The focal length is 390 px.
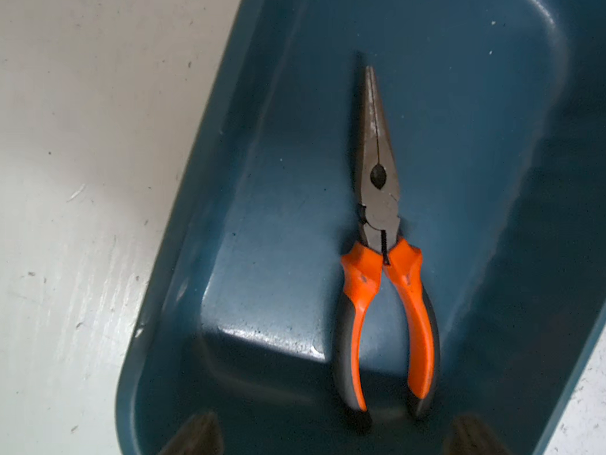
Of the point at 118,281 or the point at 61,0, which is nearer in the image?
the point at 61,0

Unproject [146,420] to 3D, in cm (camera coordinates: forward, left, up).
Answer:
(13.1, 5.0, -5.8)

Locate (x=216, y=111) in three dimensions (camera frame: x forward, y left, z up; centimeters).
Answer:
(10.5, 2.3, 2.9)

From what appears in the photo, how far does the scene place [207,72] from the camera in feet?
0.54

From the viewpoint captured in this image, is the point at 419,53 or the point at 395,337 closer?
the point at 419,53

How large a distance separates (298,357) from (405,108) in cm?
12.6

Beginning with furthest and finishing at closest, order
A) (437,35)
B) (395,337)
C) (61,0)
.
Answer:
(395,337), (437,35), (61,0)

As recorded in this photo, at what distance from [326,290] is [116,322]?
0.10 metres

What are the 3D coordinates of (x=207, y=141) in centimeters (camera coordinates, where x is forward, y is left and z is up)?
(10.6, 2.5, 2.2)

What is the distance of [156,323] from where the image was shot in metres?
0.12

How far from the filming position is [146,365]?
0.12 meters

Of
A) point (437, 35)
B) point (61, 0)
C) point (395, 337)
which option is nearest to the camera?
point (61, 0)

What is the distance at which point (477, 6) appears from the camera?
0.558 feet

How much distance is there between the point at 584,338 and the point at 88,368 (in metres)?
0.21

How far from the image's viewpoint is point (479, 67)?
177mm

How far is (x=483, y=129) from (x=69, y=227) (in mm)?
192

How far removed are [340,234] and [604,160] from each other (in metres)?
0.12

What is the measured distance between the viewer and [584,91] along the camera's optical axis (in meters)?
0.17

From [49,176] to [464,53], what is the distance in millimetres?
186

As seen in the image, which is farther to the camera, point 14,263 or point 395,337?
point 395,337

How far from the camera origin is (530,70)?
0.18 meters

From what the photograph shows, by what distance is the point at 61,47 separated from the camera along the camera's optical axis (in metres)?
0.15

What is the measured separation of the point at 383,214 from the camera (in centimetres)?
17.4
